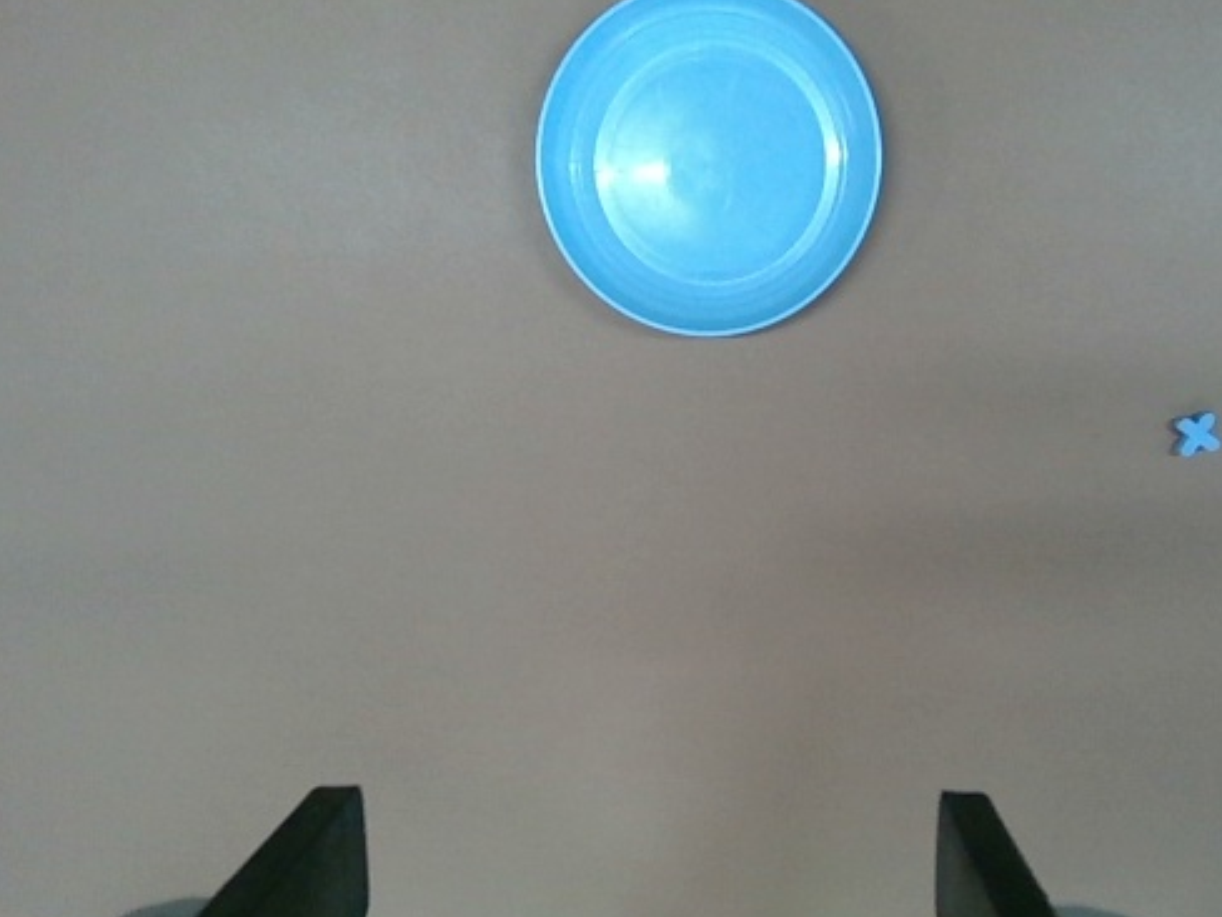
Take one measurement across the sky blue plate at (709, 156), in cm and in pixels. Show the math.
Actual size ~ 20.4 cm
Opposite edges: (534, 156), (885, 156)
Size in pixels = 885 - 534 = 351 px
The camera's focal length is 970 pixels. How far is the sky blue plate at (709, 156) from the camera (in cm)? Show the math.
Distance = focal length * actual size / size in pixels = 970 * 20.4 / 351 = 56.4 cm
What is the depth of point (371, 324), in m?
0.613
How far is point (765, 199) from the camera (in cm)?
58.1
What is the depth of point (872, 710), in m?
0.661
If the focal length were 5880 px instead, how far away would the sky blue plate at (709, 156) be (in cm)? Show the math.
Distance = focal length * actual size / size in pixels = 5880 * 20.4 / 351 = 341.7 cm
